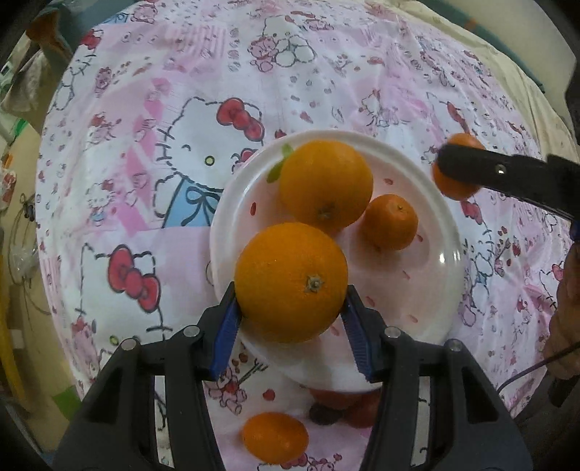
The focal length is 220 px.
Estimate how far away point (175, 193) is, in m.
0.146
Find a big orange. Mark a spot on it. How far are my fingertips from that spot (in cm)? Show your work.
Where the fingertips would meet: at (290, 290), depth: about 13.1 cm
Big orange: at (290, 278), depth: about 9.3 cm
Ahead = object depth - fingertip depth = 9.3 - 13.1 = -3.8 cm
Right of the fingertips: about 0.0 cm
Down from the fingertips: about -1.5 cm
Straight-line distance = sqrt(ahead^2 + right^2 + down^2) = sqrt((-3.8)^2 + 0.0^2 + (-1.5)^2) = 4.1 cm
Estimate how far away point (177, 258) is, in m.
0.135
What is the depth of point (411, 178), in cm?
17.8
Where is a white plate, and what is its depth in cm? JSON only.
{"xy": [415, 285], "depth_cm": 16.3}
